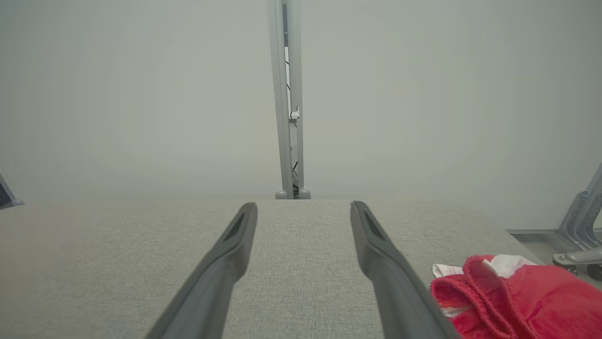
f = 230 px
> How far away does the surface at (445, 254) sit from the point where this was shot (cm)? No need to be exact.
32 centimeters
> At what distance from the camera does the surface at (120, 185) appear (cm)? No need to be exact.
77 centimeters
> depth from camera for the surface at (54, 265)
(Unit: cm) No need to be exact.
30 centimeters
> Now find how far the surface at (54, 265) is from the surface at (275, 272). (Unit: cm) No need to be exact.
31 centimeters
> Tell me if the surface at (419, 222) is nearer to the camera than 93 centimeters.
Yes
> From the surface at (419, 222), how far is the surface at (120, 185) (cm)? No need to be exact.
90 centimeters
